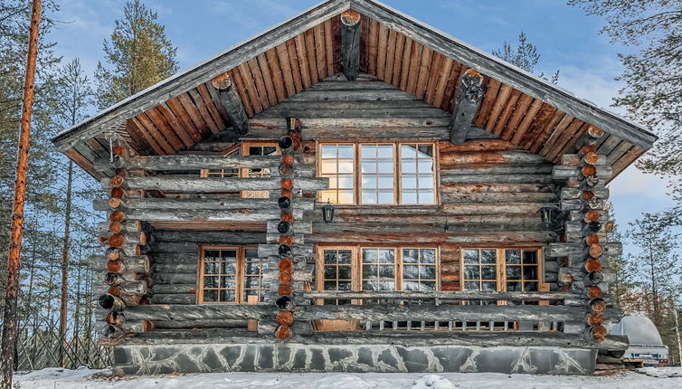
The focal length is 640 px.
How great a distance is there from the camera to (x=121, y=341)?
43.7 feet

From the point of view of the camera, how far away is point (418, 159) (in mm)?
15656

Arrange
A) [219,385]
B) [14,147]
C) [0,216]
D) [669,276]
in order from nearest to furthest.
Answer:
[219,385], [0,216], [14,147], [669,276]

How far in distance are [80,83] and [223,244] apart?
16091 mm

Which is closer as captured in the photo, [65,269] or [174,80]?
[174,80]

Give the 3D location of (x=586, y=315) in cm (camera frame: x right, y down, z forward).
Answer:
(512, 252, 1338)

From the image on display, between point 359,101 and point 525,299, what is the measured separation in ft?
20.0

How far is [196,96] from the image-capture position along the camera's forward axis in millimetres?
14125

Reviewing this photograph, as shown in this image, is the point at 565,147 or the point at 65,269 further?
the point at 65,269

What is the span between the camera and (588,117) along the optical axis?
44.0 ft

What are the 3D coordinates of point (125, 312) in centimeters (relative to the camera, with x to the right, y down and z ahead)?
(-452, 247, 1345)

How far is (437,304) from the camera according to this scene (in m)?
13.7

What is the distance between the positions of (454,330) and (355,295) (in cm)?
247

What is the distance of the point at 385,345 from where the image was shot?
1331cm

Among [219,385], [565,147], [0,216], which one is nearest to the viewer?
[219,385]

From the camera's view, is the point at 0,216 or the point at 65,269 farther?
the point at 65,269

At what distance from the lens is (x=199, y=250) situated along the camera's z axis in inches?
611

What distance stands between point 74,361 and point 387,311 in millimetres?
10928

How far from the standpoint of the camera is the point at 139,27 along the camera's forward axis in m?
27.1

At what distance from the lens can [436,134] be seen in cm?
1555

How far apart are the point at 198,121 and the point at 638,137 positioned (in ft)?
31.7

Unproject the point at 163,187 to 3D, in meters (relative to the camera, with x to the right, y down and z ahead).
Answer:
(-3.86, -0.15, 13.95)

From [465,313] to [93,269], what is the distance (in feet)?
25.8
